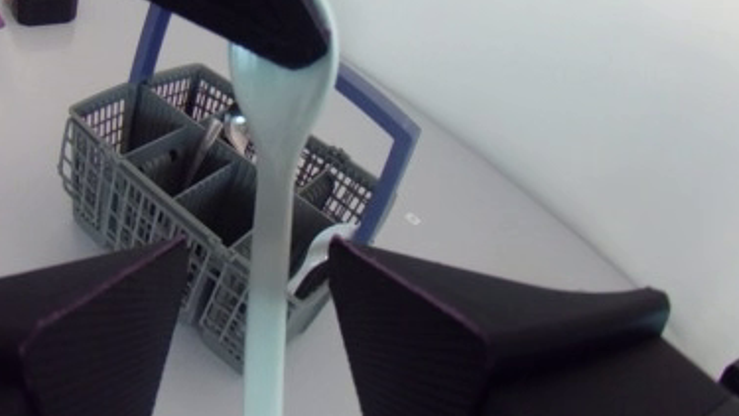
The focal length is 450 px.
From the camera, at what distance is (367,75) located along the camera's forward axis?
0.806 m

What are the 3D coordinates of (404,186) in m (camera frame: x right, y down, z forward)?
(0.047, -0.028, 0.595)

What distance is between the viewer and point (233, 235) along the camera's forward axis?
34.0cm

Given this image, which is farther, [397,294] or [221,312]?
[221,312]

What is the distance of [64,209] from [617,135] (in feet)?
2.434

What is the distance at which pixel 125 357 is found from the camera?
75 millimetres

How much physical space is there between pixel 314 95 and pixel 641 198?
0.721 m

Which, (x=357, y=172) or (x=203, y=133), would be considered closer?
(x=203, y=133)

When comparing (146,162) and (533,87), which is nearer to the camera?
(146,162)

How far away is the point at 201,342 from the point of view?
320 millimetres

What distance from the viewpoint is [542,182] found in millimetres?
729

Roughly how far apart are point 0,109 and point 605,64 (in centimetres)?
82.1

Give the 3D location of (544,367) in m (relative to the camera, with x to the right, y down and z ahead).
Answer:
(0.025, 0.023, 0.057)

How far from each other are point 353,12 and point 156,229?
654 millimetres

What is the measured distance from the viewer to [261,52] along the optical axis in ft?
0.287

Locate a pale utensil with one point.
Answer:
(286,194)

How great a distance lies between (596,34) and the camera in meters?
0.592

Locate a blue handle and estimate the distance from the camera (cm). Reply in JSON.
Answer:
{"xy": [379, 113], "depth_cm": 24.6}

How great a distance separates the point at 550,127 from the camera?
0.687 metres
